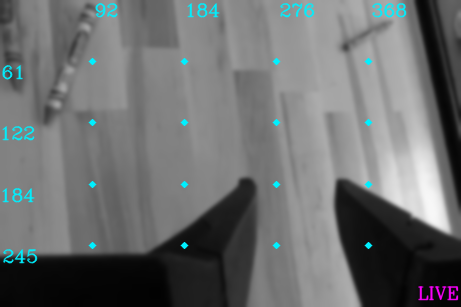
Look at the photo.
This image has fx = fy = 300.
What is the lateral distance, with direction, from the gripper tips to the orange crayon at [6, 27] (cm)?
18.4 centimeters left

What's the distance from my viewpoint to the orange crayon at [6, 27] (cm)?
roughly 19.3 centimeters

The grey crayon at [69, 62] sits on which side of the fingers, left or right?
left

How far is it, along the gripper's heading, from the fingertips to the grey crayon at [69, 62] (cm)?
roughly 11.6 centimeters

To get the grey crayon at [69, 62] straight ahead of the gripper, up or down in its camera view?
up

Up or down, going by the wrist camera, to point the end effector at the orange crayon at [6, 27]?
up

